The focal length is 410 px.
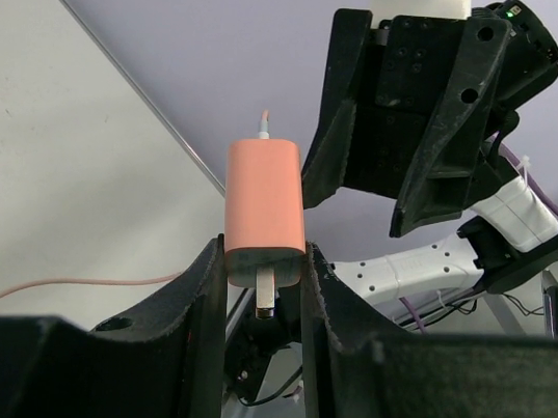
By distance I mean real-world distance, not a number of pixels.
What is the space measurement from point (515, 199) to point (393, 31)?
26.5 cm

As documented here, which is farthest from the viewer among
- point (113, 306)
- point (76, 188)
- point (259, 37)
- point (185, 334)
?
point (259, 37)

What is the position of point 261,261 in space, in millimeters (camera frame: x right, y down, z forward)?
(-6, 17, 135)

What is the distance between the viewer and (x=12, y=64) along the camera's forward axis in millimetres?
529

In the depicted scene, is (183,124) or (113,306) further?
(183,124)

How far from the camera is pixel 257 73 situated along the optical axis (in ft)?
2.42

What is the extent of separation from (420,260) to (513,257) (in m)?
0.11

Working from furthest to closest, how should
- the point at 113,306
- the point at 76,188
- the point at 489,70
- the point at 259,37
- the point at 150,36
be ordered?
the point at 150,36, the point at 259,37, the point at 76,188, the point at 113,306, the point at 489,70

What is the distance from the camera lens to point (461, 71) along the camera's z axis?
189 mm

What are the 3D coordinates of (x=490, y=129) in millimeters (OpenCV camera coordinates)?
(162, -61, 305)

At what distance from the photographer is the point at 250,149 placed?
0.470 feet

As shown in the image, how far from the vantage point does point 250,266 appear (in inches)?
5.39

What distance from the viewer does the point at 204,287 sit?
9.9 cm

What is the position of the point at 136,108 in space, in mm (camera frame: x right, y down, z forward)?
(-244, -173, 695)

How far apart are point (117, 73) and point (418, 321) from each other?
2.334 ft

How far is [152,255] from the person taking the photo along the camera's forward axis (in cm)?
53.3

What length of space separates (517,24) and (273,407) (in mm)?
512

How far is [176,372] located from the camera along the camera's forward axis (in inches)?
2.51

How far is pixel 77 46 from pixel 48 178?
307 mm

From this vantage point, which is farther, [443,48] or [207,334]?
[443,48]

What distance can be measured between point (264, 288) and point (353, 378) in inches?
3.59

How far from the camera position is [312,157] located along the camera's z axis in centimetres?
18.5

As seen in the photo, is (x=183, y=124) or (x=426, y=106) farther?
(x=183, y=124)
